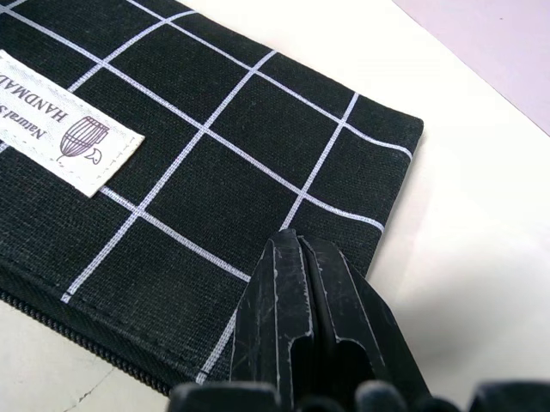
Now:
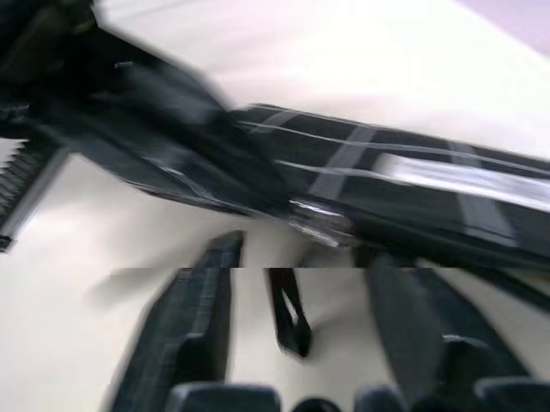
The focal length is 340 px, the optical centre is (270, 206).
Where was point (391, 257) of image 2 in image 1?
on the gripper
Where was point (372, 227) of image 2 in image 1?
moved
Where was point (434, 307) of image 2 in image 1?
on the gripper
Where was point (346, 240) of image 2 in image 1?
moved
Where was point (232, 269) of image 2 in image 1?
on the gripper
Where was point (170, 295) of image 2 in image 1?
on the gripper
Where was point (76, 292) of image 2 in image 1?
out of view
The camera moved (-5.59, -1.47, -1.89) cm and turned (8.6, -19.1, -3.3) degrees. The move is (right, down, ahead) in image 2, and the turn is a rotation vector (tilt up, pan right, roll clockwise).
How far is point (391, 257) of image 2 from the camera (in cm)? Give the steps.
Same point in image 1: it moves with the camera, so can't triangulate
Depth: about 8.5 cm
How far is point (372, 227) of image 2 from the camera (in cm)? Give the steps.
Same point in image 1: it moved, so can't triangulate
Depth: about 8.5 cm
